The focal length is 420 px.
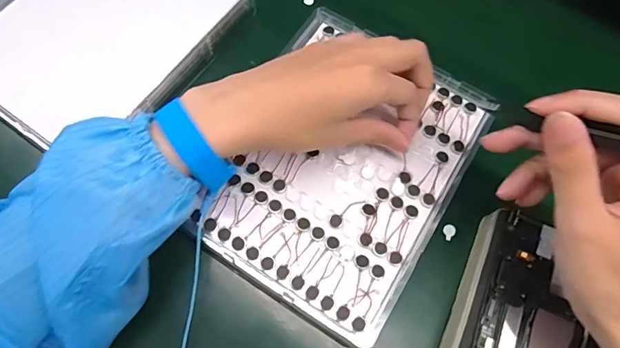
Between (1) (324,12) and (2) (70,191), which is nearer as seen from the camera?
(2) (70,191)

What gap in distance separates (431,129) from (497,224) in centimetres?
8.6

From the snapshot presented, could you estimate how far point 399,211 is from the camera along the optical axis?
0.30 meters

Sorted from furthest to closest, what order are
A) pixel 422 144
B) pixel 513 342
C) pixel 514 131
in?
pixel 422 144 > pixel 513 342 > pixel 514 131

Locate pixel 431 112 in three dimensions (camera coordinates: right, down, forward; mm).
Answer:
(96, -49, 335)

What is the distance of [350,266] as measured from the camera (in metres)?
0.29

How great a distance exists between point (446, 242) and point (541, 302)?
0.234 ft

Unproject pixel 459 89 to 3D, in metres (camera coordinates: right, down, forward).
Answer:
(0.121, -0.069, 0.342)

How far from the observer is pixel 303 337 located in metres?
0.29

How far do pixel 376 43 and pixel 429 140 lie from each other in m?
0.09

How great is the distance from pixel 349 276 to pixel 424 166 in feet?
0.34

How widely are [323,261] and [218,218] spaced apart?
80mm

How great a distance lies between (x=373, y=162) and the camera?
1.032 ft

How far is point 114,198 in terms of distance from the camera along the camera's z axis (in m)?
0.22

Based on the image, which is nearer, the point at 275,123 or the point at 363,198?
the point at 275,123

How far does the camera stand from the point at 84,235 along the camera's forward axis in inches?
8.49

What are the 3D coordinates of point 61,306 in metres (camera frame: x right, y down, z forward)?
(-0.135, 0.072, 0.219)

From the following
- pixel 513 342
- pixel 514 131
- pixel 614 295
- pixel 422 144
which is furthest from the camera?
pixel 422 144

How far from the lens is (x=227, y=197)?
29.9 centimetres

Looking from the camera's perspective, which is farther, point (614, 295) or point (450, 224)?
point (450, 224)

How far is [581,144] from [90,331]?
28.9 centimetres

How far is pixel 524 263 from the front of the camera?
294 millimetres

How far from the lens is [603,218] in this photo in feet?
0.70
